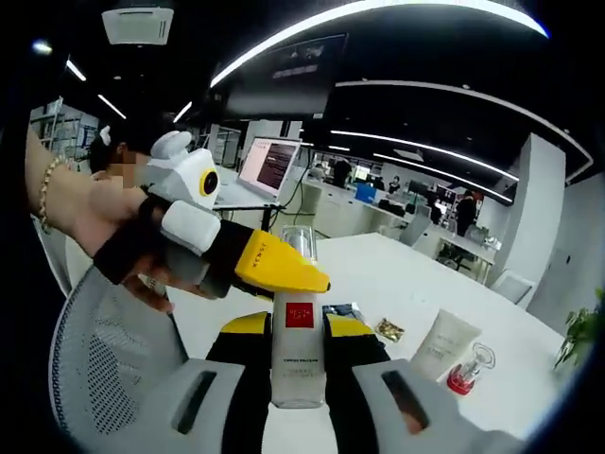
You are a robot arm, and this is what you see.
Input: How far would I have to move to get from the spot at (319, 156) to the pump bottle at (298, 355) in a straight line?
Output: Approx. 594.1 cm
Input: How far would I have to move to get from the white table at (397, 284) to the white tube at (443, 342) in a straight line?
Output: Approx. 49.4 cm
Input: How far would I have to move to get from the spot at (413, 335) to the spot at (293, 343) in a straight line?
Output: Approx. 42.8 cm
Input: How far would I have to move to get from the spot at (317, 354) to the spot at (359, 191) in a straight line?
Output: Approx. 302.1 cm
Input: How far would I have to move to get from the spot at (308, 345) to the spot at (186, 270) in a straight line?
Output: Approx. 8.1 cm
